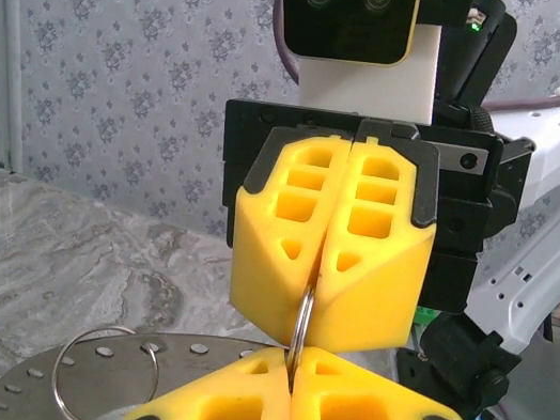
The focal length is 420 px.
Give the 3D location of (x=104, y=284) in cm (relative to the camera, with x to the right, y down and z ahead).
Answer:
(-22.8, 9.7, 54.3)

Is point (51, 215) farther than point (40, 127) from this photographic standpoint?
No

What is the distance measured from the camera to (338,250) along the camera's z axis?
9.4 cm

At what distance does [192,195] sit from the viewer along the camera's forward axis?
2.542 feet

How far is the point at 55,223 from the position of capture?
62.8 cm

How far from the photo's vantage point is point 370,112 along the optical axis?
154 mm

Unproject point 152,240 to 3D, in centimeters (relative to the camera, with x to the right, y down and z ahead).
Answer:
(-19.9, 4.8, 65.5)

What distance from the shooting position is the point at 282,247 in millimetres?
97

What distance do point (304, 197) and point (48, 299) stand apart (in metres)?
0.492

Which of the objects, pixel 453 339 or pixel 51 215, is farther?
pixel 51 215

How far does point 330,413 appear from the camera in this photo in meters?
0.070

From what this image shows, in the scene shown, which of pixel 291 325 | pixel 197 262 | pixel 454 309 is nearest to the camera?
pixel 291 325

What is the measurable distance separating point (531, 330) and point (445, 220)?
1.081 feet

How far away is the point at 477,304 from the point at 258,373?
0.404 m

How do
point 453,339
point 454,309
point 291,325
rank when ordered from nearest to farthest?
point 291,325, point 454,309, point 453,339

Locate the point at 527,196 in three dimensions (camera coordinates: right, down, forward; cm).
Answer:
(16.7, -0.9, 28.1)

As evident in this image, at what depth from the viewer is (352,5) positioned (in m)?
0.132

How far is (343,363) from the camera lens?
3.15 inches

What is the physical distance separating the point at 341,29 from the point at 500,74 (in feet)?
1.940

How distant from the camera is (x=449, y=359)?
42.2 centimetres

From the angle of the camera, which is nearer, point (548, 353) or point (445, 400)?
point (445, 400)

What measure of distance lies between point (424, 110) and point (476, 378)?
1.172 feet

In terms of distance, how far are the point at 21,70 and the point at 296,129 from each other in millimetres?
771
